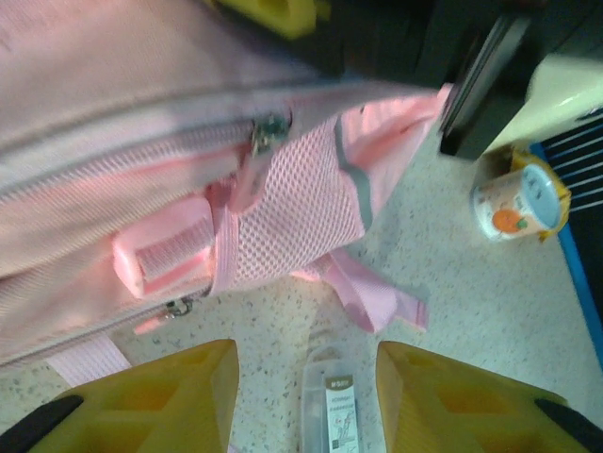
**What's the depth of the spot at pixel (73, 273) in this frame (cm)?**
11.3 centimetres

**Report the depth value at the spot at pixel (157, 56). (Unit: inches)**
3.5 inches

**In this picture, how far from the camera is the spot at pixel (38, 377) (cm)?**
18.0 centimetres

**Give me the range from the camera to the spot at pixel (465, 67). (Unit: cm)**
7.0 centimetres

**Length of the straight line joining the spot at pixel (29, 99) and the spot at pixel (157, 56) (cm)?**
3.0 centimetres

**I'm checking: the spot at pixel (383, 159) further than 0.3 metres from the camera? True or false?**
false

